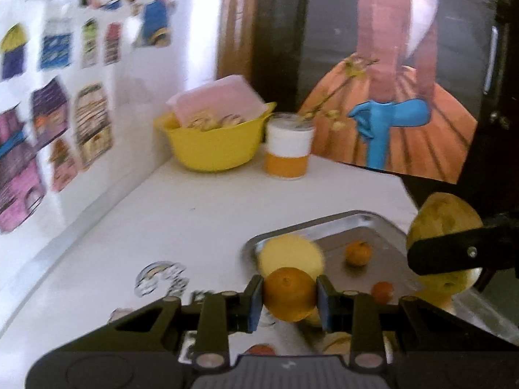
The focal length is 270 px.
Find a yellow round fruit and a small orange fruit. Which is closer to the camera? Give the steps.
Yellow round fruit: pixel (291, 255), depth ≈ 23.6 cm
Small orange fruit: pixel (358, 254), depth ≈ 28.5 cm
Depths: 23.6 < 28.5
Closer: yellow round fruit
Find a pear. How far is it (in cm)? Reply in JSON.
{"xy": [446, 224], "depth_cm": 12.4}
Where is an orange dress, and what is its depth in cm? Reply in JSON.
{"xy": [421, 146], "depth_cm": 76.3}
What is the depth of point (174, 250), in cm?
29.0
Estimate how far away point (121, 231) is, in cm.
30.1
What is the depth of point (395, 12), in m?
0.555
